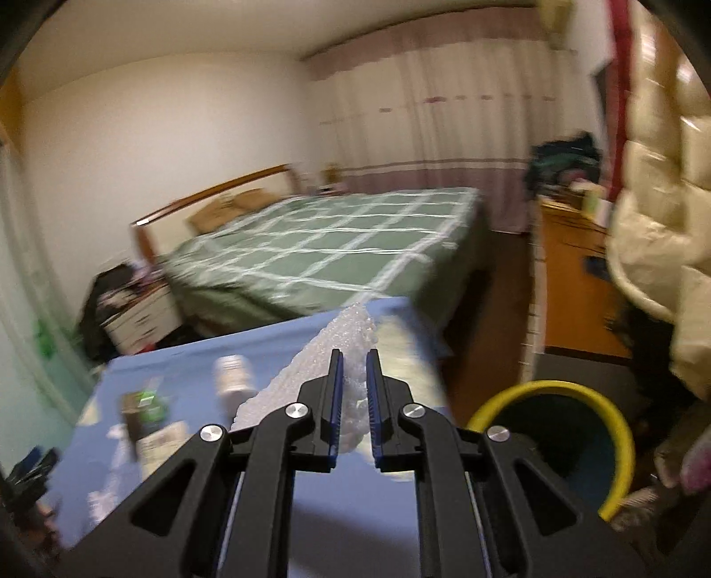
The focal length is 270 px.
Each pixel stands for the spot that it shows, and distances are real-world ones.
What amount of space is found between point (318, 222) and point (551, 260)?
1.43 metres

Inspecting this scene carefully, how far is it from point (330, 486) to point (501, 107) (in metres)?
2.98

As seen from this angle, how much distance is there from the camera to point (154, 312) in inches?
65.19

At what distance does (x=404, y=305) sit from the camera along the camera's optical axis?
1.346 ft

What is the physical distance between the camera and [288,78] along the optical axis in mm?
2628

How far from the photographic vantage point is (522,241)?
2323mm

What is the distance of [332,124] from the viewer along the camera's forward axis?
299.9 centimetres

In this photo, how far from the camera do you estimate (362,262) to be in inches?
41.00

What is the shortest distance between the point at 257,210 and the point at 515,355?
92.00 inches

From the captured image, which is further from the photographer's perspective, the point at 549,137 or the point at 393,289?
the point at 549,137

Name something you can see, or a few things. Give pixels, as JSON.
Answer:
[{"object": "yellow-rimmed bin", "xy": [620, 427]}]

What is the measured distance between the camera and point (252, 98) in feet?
7.73

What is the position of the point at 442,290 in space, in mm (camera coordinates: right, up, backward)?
(385, 4, -1134)

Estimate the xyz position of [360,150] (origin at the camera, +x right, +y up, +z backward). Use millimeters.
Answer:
(94, 1710, -2996)

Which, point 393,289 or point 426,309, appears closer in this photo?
point 393,289

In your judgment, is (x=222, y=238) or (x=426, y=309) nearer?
(x=426, y=309)

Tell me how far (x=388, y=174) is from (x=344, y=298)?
8.528 feet

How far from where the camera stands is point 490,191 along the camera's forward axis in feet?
7.85
